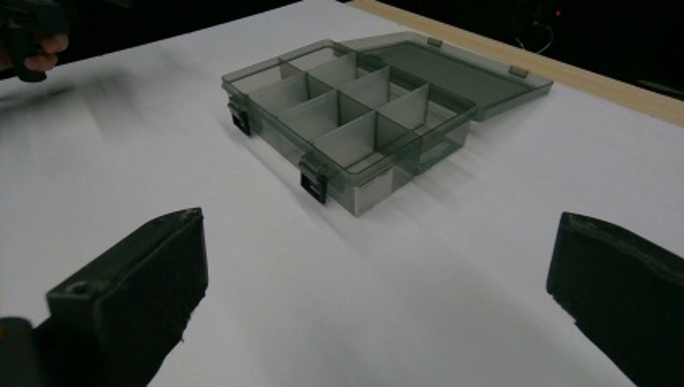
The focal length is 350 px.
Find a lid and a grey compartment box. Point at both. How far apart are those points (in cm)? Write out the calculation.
Lid: pixel (497, 84), depth: about 36.8 cm
Grey compartment box: pixel (405, 105), depth: about 29.5 cm
Difference in the image plane: about 11.8 cm
Depth difference = 36.8 - 29.5 = 7.3 cm
Straight-line distance = sqrt(difference in the image plane^2 + depth difference^2) = sqrt(11.8^2 + 7.3^2) = 13.9 cm
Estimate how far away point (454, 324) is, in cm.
19.0
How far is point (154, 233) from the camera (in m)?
0.074
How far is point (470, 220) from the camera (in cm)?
24.3
